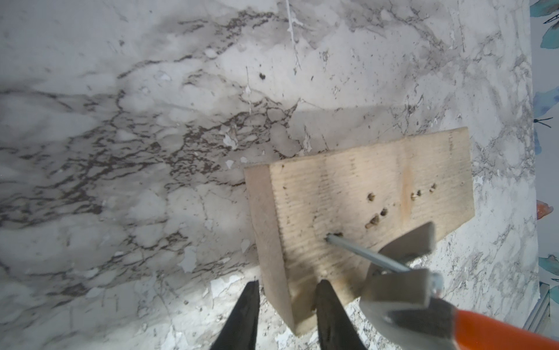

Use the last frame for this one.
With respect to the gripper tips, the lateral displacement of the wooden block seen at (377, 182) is 5 cm to the right.
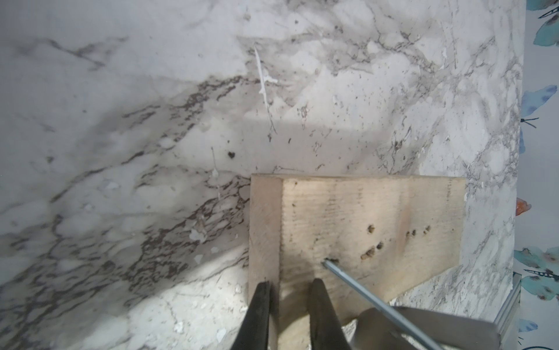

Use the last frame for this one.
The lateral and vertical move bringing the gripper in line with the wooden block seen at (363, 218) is 4 cm to the right and 3 cm up.
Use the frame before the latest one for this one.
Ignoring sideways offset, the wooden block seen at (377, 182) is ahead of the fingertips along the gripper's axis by 4 cm.
